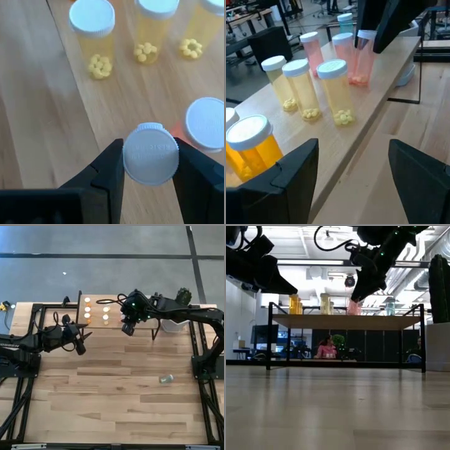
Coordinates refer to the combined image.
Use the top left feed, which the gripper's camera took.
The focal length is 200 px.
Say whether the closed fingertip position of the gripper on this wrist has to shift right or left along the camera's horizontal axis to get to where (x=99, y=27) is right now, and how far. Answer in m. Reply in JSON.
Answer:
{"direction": "left", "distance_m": 0.027}

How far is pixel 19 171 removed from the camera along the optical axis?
0.29 metres

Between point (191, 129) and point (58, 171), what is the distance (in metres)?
0.24

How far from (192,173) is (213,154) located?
3.85 inches

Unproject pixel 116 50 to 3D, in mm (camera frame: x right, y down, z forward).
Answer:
(5, -56, 183)

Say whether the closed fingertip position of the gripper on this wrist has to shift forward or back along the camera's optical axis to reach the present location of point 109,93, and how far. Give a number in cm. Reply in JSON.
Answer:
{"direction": "forward", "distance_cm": 5.9}

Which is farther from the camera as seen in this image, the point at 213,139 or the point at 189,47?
the point at 189,47

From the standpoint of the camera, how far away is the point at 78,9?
117mm

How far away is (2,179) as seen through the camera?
0.29 m

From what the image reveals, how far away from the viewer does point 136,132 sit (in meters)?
0.09

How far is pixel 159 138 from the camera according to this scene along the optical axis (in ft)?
0.29

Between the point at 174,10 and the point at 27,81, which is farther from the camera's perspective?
the point at 27,81

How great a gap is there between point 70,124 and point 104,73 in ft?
0.53

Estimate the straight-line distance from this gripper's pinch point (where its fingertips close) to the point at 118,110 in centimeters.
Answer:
6.0

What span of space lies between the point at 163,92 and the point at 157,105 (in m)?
0.01

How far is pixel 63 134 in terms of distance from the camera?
308 millimetres

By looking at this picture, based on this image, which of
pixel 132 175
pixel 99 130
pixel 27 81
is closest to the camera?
pixel 132 175

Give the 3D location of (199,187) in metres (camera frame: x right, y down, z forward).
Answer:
(0.029, 0.025, 0.065)

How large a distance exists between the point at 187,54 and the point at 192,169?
132mm

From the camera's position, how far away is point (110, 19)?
4.59 inches

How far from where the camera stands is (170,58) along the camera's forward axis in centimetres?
18.1

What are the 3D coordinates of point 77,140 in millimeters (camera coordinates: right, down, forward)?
(-50, 42, 305)

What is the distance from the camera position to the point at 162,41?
0.15 metres

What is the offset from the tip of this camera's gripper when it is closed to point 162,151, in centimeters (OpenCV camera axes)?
(0.2, -0.1, -2.0)

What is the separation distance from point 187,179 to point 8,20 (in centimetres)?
41.5

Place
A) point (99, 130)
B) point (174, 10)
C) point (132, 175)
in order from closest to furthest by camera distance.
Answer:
point (132, 175) < point (174, 10) < point (99, 130)

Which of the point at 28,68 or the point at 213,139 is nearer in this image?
the point at 213,139
